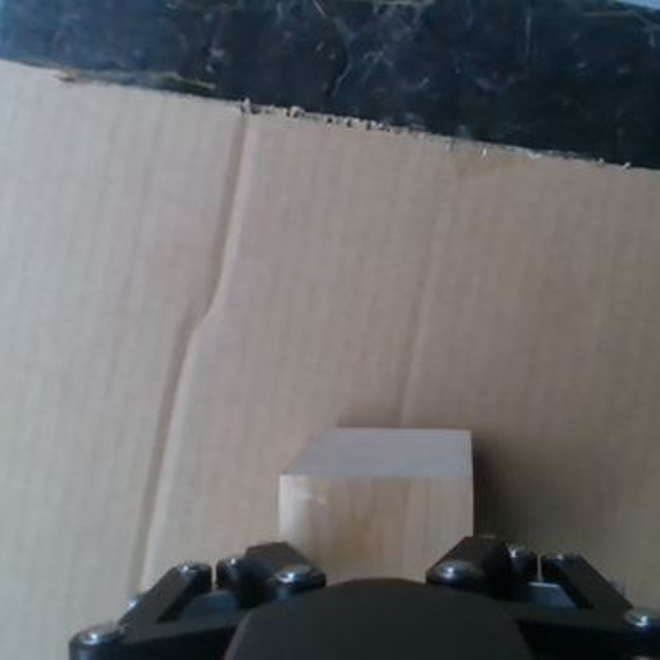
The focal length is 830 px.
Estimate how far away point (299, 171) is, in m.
0.315
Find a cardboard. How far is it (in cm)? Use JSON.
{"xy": [162, 281], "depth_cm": 31.6}
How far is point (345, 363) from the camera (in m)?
0.313
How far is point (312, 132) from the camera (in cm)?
31.5
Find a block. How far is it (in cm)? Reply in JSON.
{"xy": [378, 483], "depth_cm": 18.6}
